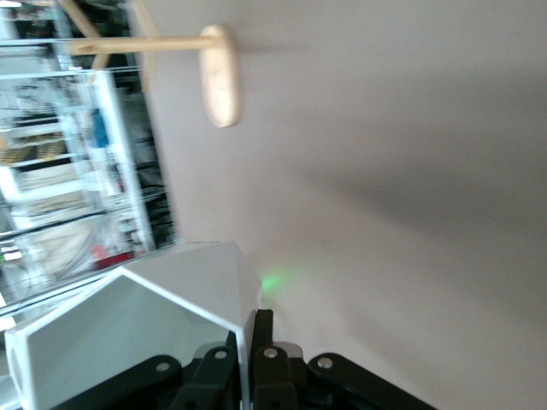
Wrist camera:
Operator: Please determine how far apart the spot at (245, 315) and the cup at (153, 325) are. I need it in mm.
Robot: 65
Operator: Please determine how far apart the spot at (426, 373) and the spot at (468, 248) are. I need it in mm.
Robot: 227
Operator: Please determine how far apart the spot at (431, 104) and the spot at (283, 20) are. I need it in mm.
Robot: 300
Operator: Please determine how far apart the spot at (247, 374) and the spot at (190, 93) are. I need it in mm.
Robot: 969
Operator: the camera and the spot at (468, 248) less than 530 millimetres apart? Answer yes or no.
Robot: yes
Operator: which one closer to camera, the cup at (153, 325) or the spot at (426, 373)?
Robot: cup at (153, 325)
